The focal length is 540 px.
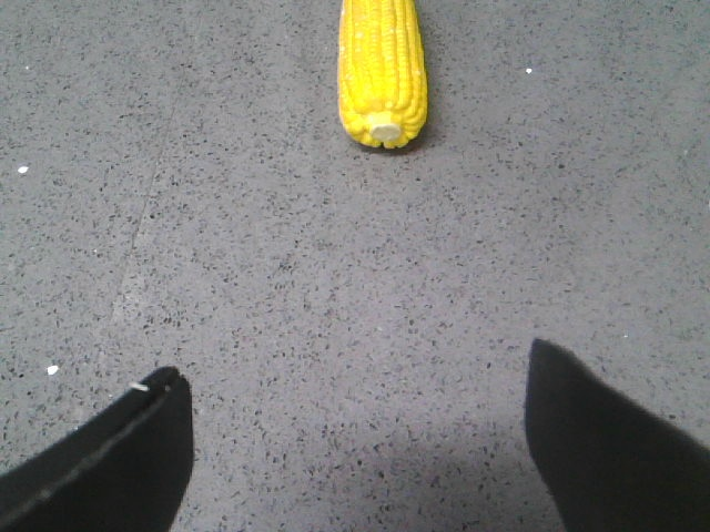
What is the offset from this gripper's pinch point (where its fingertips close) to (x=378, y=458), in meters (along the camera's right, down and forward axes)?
(0.009, 0.057, 0.120)

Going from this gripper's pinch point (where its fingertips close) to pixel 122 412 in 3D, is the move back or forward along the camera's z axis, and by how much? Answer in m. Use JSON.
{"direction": "back", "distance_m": 0.024}

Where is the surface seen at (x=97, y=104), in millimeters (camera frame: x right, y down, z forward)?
(-162, -94, 350)

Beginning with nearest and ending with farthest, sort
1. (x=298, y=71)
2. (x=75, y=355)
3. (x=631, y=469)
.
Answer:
(x=631, y=469)
(x=75, y=355)
(x=298, y=71)

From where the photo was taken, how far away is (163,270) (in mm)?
287

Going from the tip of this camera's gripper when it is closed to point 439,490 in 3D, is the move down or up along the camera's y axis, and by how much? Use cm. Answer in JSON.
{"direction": "down", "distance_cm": 6.7}

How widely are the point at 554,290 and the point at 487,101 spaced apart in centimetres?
13.6

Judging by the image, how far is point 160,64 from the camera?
1.213 feet

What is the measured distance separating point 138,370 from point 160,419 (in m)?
0.18

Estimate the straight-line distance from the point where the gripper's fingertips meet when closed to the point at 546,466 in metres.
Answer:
0.04

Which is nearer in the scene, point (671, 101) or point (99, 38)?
point (671, 101)

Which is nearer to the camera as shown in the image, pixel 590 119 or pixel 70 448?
pixel 70 448

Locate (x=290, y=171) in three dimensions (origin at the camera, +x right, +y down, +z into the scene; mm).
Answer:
(-36, -48, 321)

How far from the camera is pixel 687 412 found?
24.3cm

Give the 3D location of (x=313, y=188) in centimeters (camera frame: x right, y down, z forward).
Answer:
(-2.2, -3.7, 31.3)

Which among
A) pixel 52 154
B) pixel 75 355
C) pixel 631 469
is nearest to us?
pixel 631 469

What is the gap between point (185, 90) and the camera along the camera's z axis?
0.36 m

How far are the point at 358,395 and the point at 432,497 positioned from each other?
52 mm

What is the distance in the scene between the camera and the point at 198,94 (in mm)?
355

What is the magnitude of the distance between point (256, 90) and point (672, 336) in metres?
0.28

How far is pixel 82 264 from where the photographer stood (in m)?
0.29

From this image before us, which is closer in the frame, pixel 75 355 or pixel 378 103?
pixel 75 355

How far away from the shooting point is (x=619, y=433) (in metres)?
0.08

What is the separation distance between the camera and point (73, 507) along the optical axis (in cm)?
7.2

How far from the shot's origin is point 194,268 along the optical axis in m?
0.29

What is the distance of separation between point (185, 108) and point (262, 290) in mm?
144

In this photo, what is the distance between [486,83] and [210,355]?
24.0 centimetres
